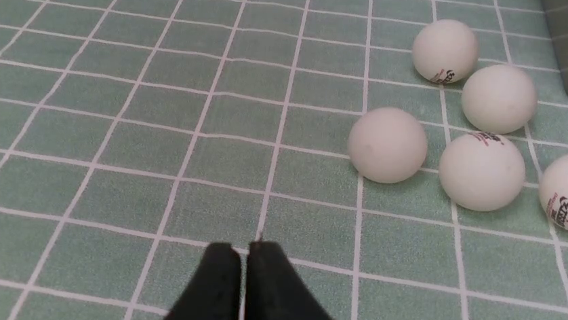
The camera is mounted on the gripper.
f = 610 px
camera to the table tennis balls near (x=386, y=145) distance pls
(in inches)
Close to 12 in.
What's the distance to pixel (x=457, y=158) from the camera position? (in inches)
It's 12 in away.
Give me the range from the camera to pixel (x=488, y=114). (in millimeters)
It's about 354 mm away.
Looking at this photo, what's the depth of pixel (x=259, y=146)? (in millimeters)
Roughly 346 mm.
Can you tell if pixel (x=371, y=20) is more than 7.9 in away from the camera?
yes
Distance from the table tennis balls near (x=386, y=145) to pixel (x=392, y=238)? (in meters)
I'd say 0.05 m.
